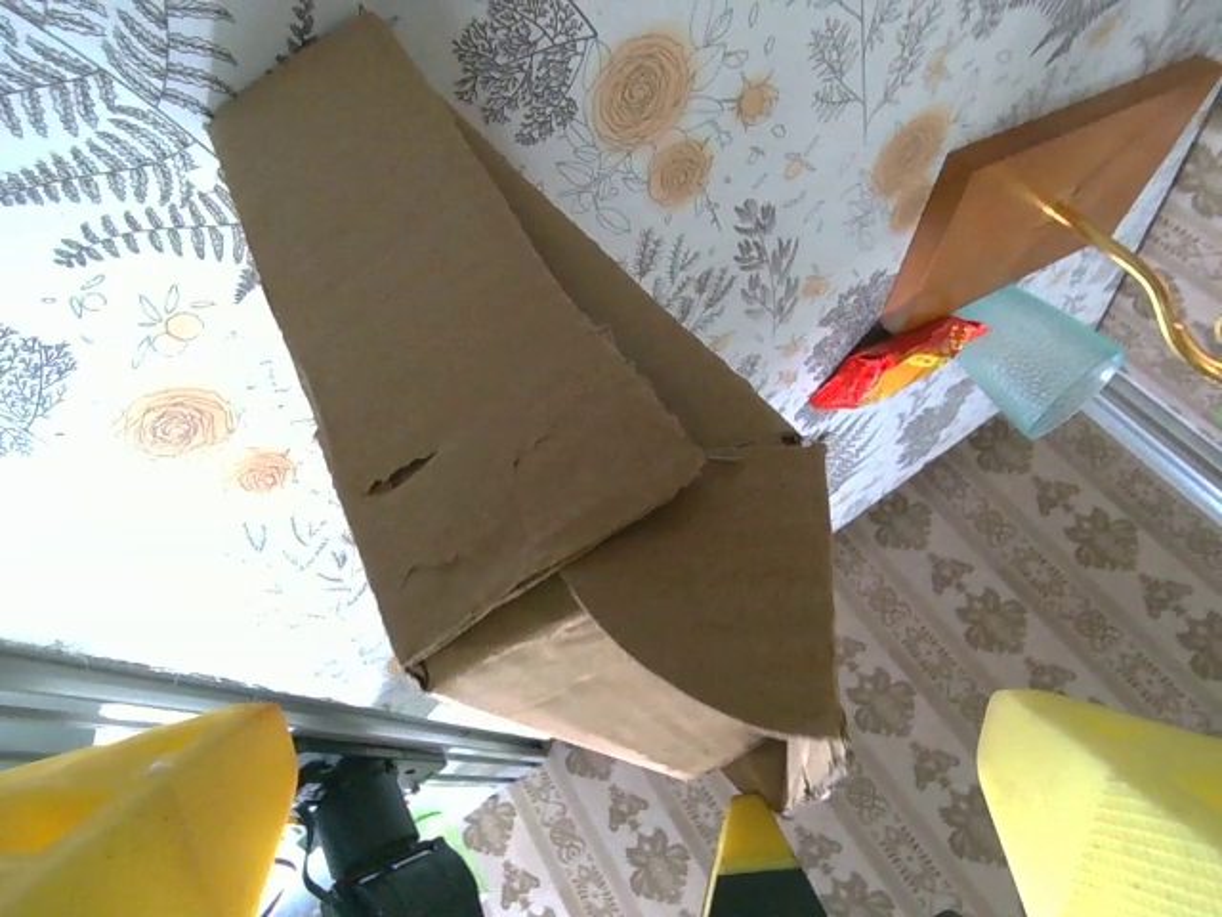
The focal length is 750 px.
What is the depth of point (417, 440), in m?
0.128
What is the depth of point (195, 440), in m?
0.259
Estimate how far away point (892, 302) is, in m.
0.457
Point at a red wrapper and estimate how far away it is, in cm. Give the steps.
Pixel: (898, 363)
Edge pixels: (809, 402), (985, 327)
Size in pixels = sqrt((985 - 809)^2 + (402 - 327)^2) = 191 px
Physical size: about 12.2 cm
Depth = focal length * physical size / size in pixels = 750 * 12.2 / 191 = 47.9 cm
